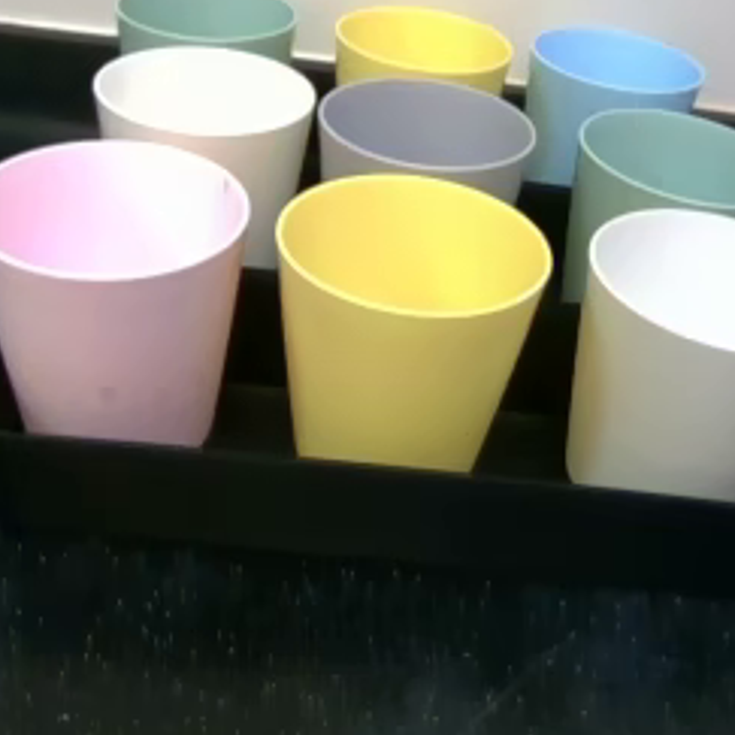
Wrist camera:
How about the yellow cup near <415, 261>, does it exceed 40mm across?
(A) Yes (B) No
A
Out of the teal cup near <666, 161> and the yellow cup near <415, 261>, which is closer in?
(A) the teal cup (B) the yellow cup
B
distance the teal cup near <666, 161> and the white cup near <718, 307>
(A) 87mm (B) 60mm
A
